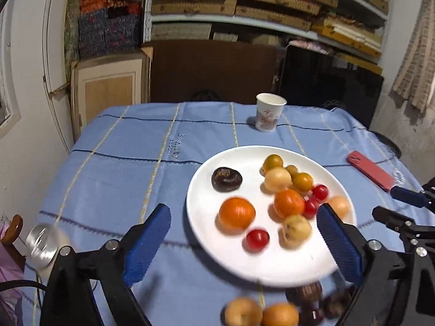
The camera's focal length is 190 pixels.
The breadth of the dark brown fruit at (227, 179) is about 4.9 cm.
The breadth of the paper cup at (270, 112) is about 6.1 cm.
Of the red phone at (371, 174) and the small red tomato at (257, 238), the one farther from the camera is the red phone.
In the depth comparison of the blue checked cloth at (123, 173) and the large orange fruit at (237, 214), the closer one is the large orange fruit.
